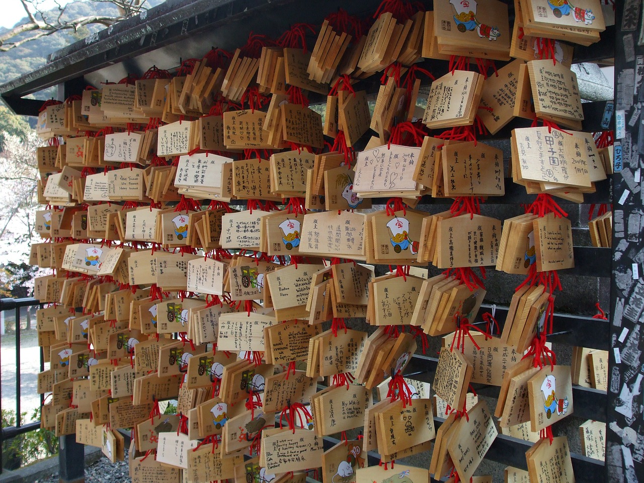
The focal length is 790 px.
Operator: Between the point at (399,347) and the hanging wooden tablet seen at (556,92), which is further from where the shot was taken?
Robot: The point at (399,347).
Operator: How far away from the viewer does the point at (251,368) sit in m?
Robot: 2.02m.
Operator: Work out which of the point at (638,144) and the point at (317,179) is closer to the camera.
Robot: The point at (638,144).
